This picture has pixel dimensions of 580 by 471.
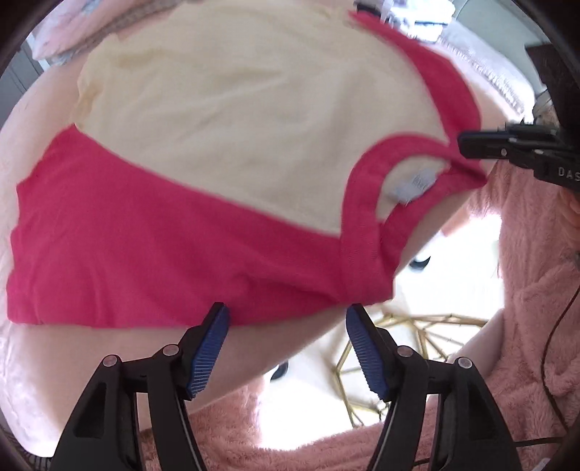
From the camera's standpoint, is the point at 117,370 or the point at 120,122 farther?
the point at 120,122

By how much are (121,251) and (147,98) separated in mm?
132

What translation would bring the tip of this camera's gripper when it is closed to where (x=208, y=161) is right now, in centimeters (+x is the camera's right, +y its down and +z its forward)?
(-5.2, -9.0, 0.2)

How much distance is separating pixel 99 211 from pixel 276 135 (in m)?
0.14

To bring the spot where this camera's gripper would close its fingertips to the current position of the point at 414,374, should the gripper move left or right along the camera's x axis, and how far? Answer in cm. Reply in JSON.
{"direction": "right", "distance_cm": 3.9}

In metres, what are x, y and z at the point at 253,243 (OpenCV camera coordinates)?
(-0.019, -0.002, 0.120)

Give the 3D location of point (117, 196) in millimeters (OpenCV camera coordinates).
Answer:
(-125, -37, 127)

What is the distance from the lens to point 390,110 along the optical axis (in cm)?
14.7

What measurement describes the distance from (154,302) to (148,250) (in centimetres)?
3.3

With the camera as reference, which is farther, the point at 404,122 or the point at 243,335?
the point at 404,122

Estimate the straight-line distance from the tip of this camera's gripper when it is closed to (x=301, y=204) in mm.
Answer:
61

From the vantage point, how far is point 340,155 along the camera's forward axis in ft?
0.45

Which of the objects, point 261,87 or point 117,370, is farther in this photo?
point 261,87

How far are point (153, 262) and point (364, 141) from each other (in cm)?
16.1

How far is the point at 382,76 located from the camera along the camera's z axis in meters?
0.15

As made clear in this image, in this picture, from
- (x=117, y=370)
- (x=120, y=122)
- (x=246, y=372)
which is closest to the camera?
(x=117, y=370)

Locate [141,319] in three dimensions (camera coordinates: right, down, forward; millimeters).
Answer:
(-91, 45, 112)

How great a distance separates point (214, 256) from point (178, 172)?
6.3 cm

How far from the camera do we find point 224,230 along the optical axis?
0.398 ft

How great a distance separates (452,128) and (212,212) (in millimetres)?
208

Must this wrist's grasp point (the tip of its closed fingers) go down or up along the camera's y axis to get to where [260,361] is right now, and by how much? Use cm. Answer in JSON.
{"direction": "down", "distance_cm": 2.4}

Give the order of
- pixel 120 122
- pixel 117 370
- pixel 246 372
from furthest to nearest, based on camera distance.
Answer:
pixel 120 122
pixel 246 372
pixel 117 370

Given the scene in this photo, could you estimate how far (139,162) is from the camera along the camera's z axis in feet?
0.43

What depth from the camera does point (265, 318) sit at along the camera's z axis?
0.384ft

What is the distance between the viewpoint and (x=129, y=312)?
113mm

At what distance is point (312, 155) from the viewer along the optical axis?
5.42 inches

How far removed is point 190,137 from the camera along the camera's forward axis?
136 millimetres
